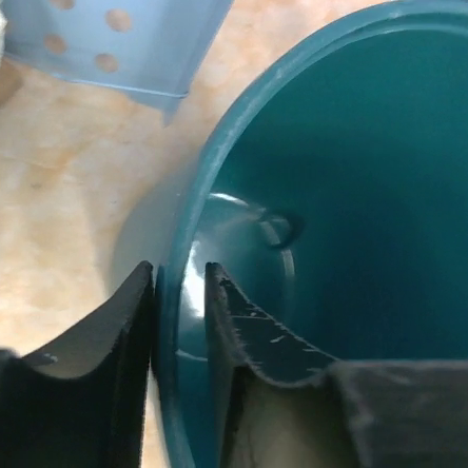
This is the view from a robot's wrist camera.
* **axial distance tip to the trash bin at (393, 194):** 0.120 meters
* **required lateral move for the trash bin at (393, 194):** right
